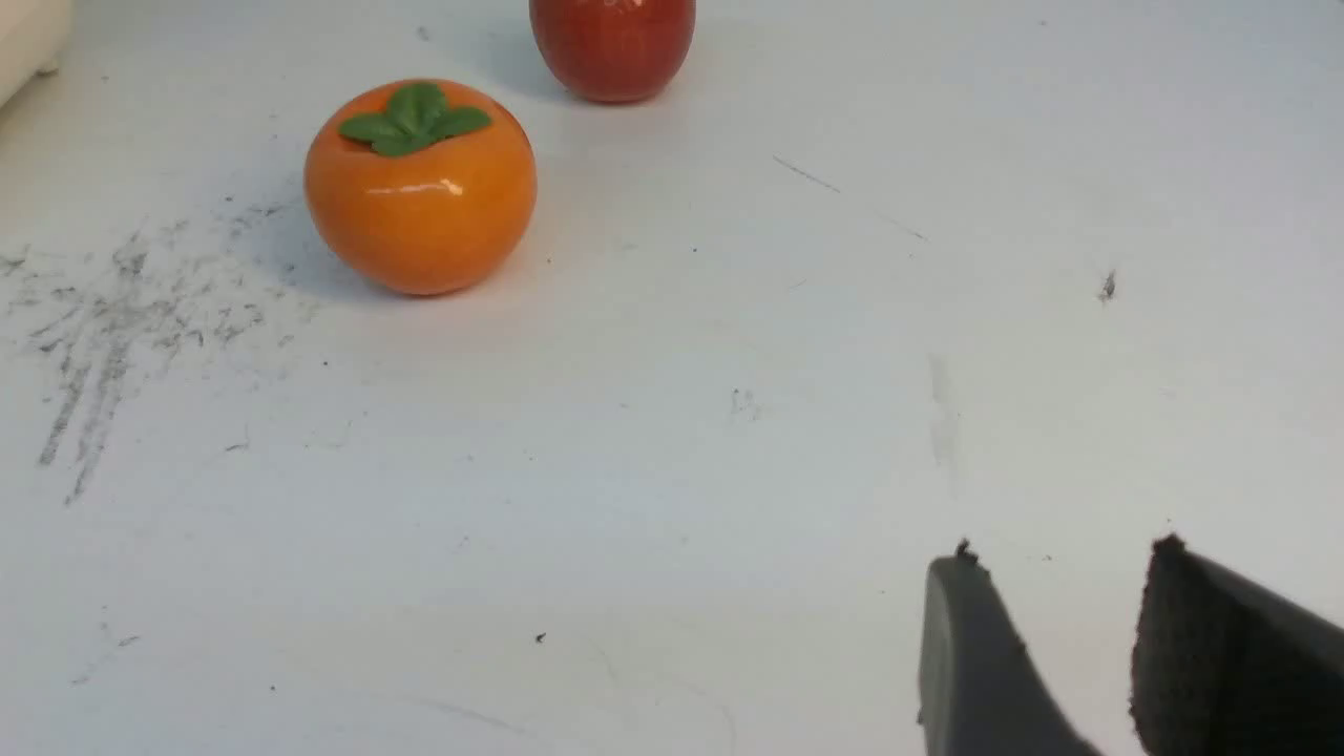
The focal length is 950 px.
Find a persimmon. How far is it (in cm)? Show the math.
Location: (419, 189)
Edge pixels: (330, 117), (514, 248)
Apparent size = √((514 − 330)² + (248 − 117)²) = 226 px
Actual size ≈ 8.1 cm
Depth = focal length × actual size / apparent size = 950 × 8.1 / 226 = 34.0 cm
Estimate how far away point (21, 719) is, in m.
0.239
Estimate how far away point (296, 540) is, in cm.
28.1
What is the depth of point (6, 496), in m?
0.295
